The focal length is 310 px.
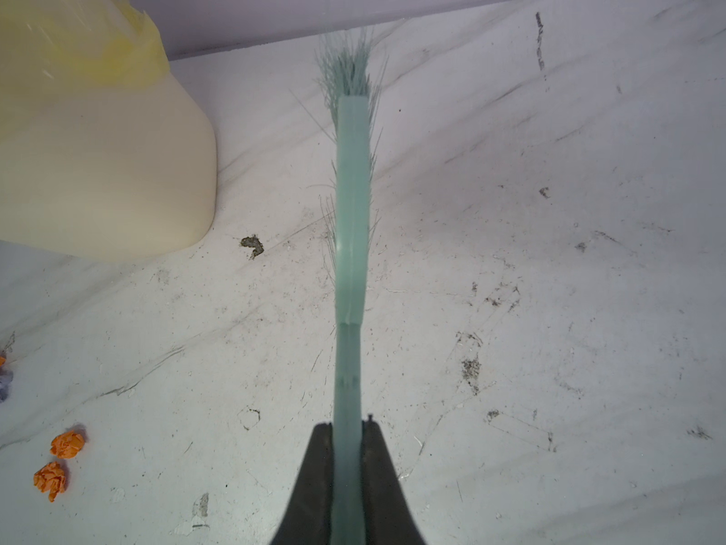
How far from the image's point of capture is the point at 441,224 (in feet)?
1.011

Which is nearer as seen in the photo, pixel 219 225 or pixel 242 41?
pixel 219 225

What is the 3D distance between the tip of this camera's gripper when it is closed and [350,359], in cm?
2.2

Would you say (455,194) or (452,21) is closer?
(455,194)

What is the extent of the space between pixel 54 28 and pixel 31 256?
38.7 centimetres

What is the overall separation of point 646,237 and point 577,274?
0.062 m

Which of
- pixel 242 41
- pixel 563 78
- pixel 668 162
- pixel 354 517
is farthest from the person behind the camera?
pixel 242 41

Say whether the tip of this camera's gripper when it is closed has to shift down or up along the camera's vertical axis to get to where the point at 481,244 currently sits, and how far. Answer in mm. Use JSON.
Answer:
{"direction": "up", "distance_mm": 73}

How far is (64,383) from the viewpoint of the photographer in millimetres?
349

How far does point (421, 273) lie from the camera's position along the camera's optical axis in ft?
0.988

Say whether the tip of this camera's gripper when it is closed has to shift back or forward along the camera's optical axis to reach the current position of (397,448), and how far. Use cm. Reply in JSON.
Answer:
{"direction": "forward", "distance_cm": 17.7}

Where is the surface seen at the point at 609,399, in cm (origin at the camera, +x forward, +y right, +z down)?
(25.4, 19.1, 9.2)

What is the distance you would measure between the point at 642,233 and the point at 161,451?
0.492m

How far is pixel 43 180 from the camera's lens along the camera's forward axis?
19.7cm

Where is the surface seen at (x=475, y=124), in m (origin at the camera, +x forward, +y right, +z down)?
(0.324, 0.116, -0.145)

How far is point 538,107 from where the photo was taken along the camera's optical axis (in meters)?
0.316

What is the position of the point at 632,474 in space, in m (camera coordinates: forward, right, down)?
(0.243, 0.197, 0.138)

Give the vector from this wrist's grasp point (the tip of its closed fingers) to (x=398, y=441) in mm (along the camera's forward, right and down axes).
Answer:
(178, 37, 90)

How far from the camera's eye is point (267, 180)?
0.357 m

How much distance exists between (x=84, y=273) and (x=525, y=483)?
53.2cm

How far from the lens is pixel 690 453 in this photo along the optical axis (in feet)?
0.787

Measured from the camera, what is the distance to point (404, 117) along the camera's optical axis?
342mm

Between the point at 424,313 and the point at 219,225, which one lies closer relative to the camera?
the point at 424,313

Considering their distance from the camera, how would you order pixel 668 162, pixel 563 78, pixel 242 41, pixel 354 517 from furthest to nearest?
pixel 242 41
pixel 563 78
pixel 668 162
pixel 354 517

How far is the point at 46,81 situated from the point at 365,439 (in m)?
0.266

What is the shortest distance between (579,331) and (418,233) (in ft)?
0.509

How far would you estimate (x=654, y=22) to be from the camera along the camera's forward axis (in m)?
0.313
